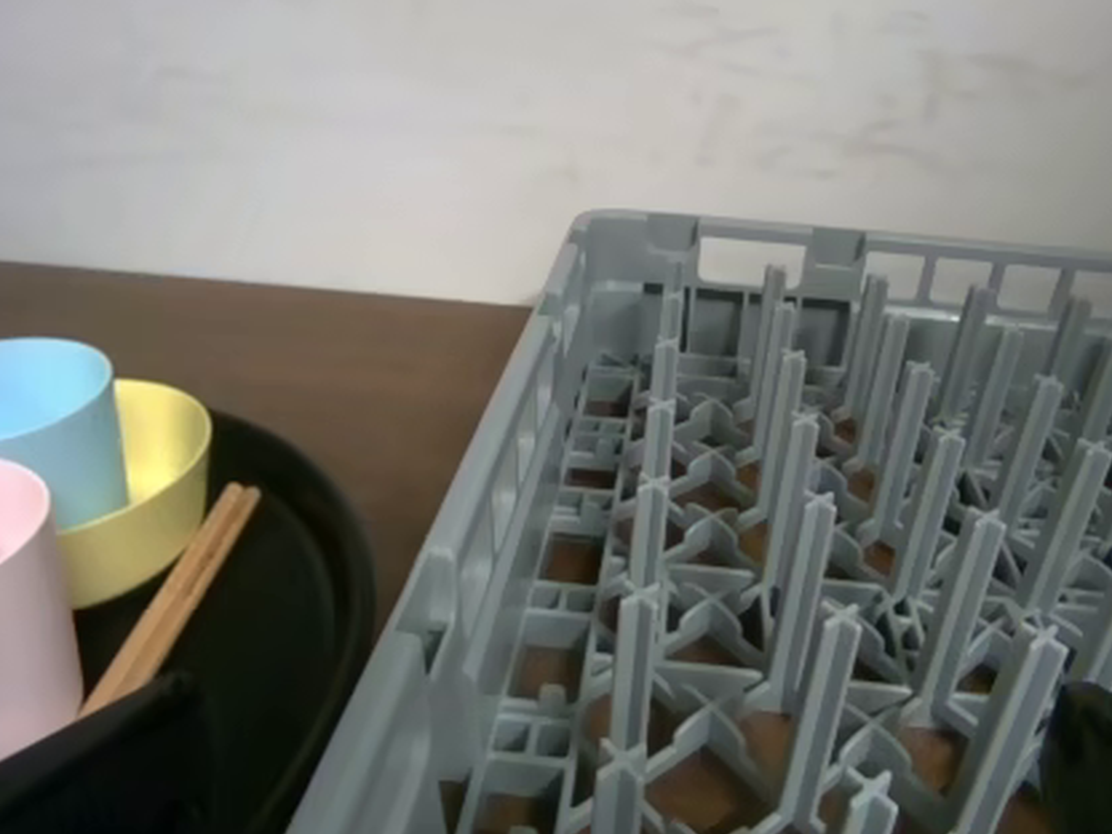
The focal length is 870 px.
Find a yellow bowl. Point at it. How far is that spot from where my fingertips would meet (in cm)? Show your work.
Where the fingertips would meet: pixel (624, 721), depth: about 9.5 cm
Yellow bowl: pixel (126, 543), depth: about 33.4 cm
Ahead = object depth - fingertip depth = 33.4 - 9.5 = 23.9 cm
Right of the fingertips: about -19.3 cm
Down from the fingertips: about 2.0 cm
Total distance = sqrt(ahead^2 + right^2 + down^2) = sqrt(23.9^2 + (-19.3)^2 + 2.0^2) = 30.8 cm
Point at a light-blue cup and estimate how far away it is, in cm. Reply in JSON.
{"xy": [6, 396], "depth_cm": 33.9}
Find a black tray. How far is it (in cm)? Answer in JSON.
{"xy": [273, 645], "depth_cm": 32.9}
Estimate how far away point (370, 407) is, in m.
0.50
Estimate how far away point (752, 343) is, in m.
0.52
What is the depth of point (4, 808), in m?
0.07
